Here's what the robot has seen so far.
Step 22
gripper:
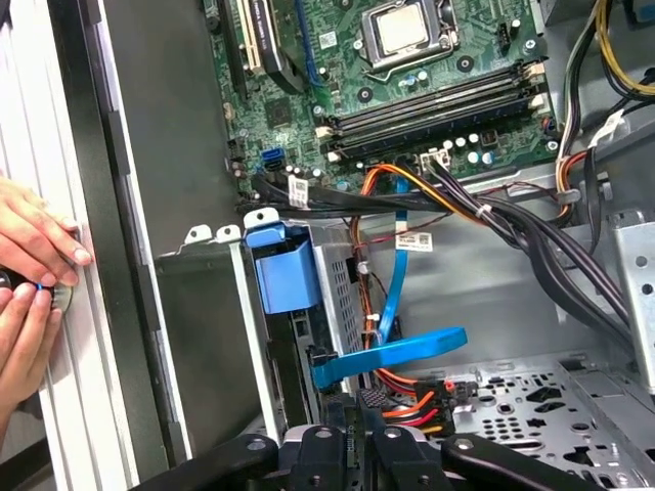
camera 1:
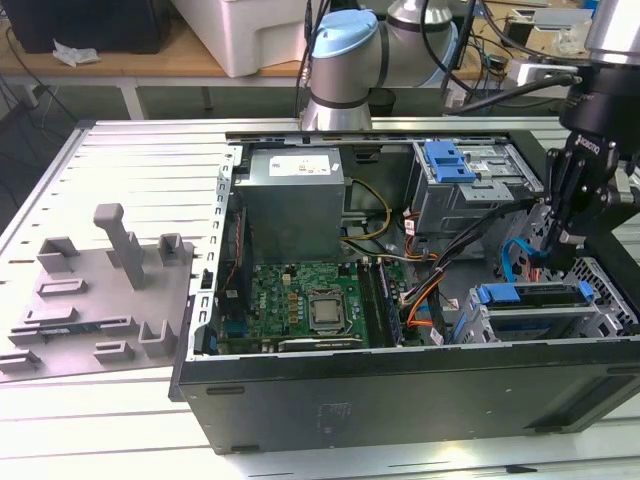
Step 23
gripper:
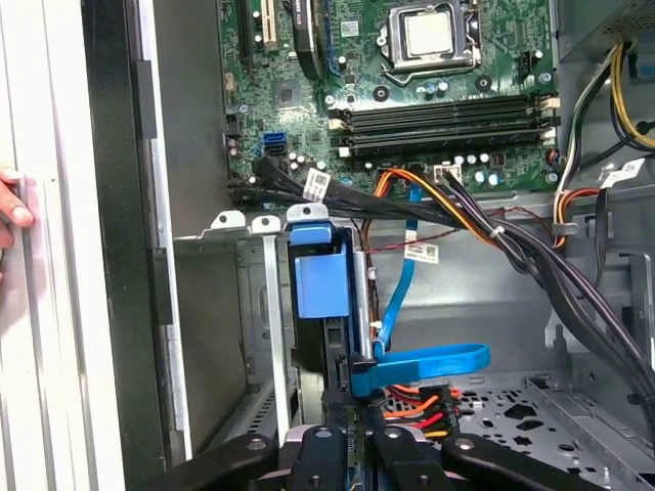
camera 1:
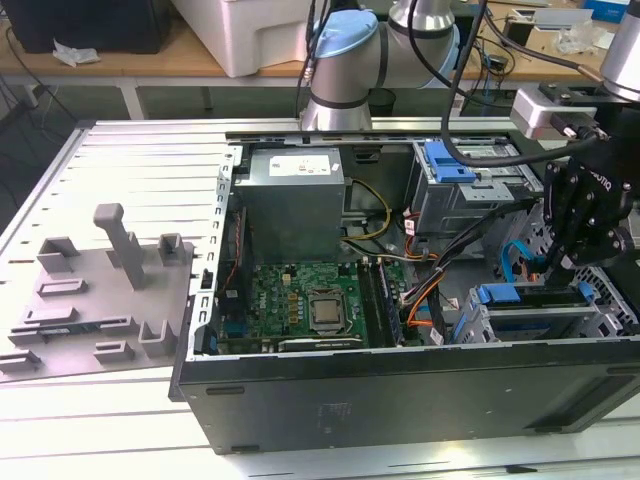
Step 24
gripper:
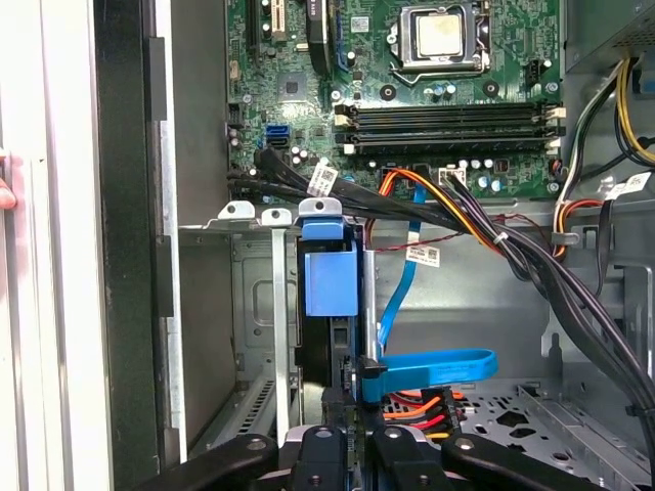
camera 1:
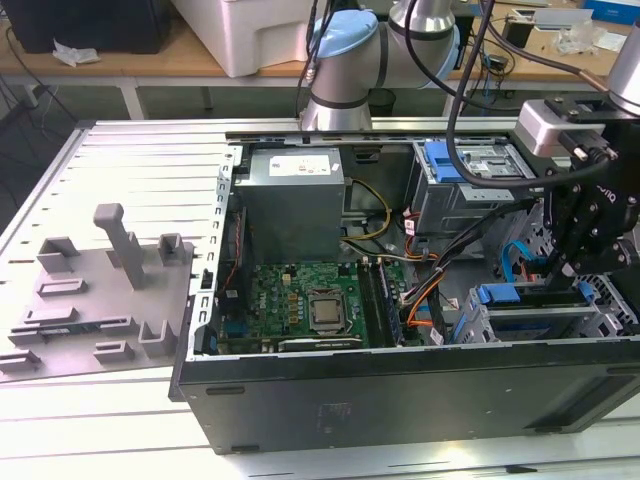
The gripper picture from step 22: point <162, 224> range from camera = 22.6 centimeters
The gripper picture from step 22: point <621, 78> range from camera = 24.3 centimeters
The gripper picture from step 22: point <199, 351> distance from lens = 24.6 centimeters
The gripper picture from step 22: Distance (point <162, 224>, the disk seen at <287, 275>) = 8.8 centimeters
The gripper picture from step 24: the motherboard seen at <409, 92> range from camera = 30.0 centimeters
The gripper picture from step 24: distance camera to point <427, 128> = 29.3 centimeters
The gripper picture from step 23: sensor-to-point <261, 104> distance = 31.3 centimeters
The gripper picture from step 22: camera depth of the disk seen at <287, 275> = 18.6 centimeters
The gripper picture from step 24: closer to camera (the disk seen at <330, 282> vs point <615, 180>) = the disk seen at <330, 282>
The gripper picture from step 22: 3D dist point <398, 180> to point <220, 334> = 16.0 centimeters
